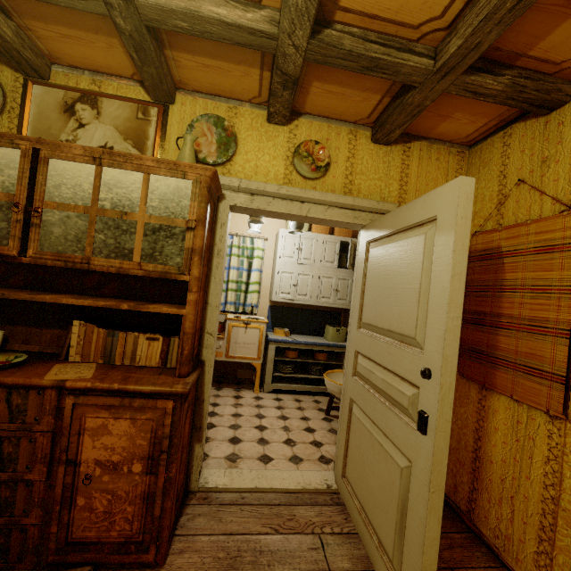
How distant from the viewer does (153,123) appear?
81.7 inches

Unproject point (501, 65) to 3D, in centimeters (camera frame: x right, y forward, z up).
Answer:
(121, 160, 123)

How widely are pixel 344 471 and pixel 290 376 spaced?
212cm

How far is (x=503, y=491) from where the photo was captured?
181 cm

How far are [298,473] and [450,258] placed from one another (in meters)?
2.11

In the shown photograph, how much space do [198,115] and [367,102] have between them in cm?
123

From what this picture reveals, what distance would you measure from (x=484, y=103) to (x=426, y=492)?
2.35 m

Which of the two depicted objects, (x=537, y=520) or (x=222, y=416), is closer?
(x=537, y=520)

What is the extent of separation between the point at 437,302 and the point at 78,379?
72.0 inches

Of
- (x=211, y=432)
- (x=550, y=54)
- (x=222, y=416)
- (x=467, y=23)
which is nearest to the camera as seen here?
(x=467, y=23)

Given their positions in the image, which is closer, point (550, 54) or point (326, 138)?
point (550, 54)

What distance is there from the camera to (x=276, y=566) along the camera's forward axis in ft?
5.20

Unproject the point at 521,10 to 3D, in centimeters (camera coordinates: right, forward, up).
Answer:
(98, 119, 115)

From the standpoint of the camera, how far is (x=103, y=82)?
80.3 inches

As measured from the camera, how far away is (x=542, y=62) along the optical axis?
1.56 meters

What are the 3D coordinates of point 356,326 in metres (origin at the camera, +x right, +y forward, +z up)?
(0.56, 2.23, -0.32)

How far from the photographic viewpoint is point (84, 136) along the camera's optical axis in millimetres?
2010

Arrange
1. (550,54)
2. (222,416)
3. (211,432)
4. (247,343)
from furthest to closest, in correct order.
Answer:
(247,343)
(222,416)
(211,432)
(550,54)

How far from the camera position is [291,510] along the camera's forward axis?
2004 millimetres

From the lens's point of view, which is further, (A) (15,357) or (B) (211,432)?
(B) (211,432)

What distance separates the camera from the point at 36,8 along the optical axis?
1574 millimetres

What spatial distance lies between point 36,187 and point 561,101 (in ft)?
9.96

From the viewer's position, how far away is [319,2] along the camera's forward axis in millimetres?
1372
